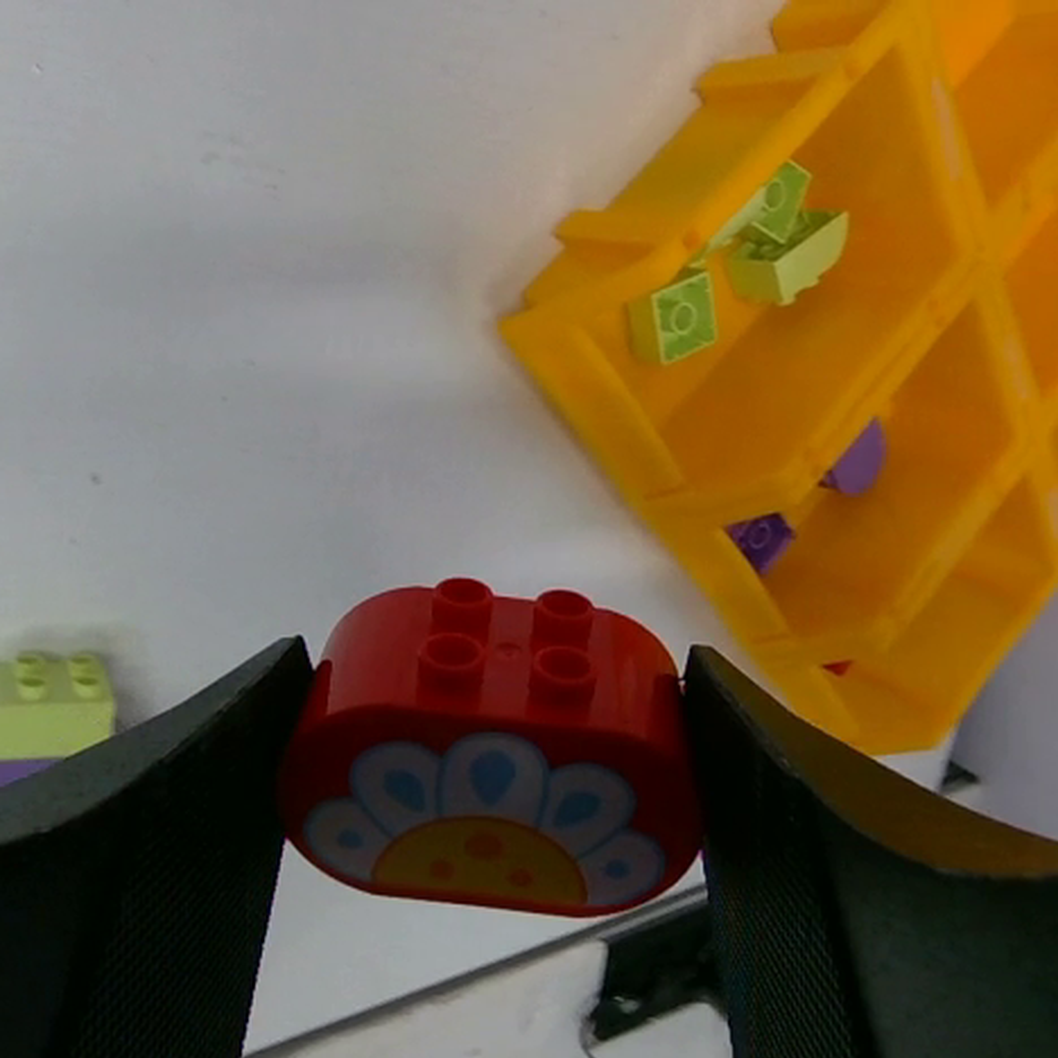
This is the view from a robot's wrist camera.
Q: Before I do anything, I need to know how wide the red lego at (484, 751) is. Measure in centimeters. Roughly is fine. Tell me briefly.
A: To grasp the red lego at (484, 751), the gripper must open about 5 cm.
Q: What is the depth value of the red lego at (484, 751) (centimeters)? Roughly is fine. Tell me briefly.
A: The depth of the red lego at (484, 751) is 12 cm.
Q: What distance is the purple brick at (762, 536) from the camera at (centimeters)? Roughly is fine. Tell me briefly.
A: Measured from the camera, the purple brick at (762, 536) is 45 cm away.
